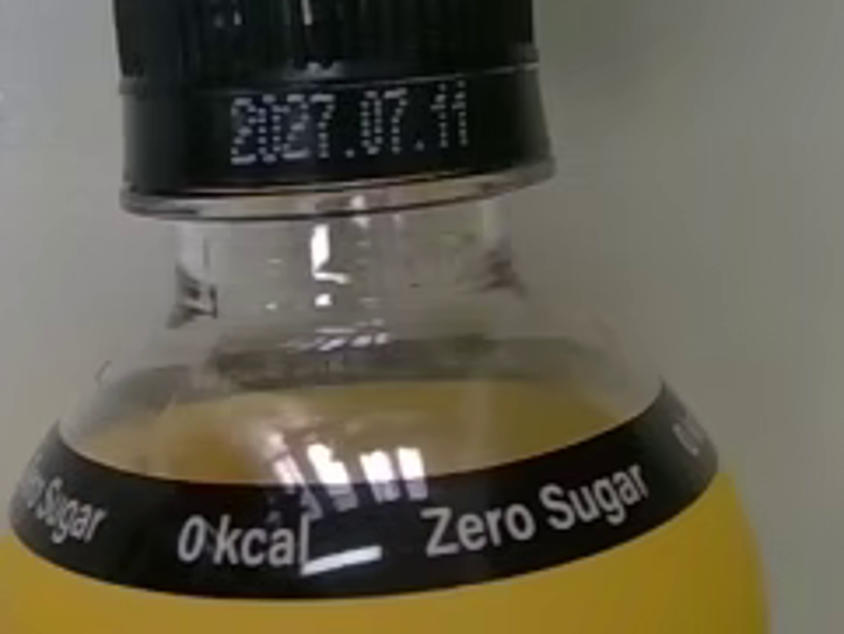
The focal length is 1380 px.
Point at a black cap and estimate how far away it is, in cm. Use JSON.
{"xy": [320, 22], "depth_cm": 9.0}
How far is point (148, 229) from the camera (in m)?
0.134
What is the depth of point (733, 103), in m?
0.146
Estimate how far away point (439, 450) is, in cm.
8.9
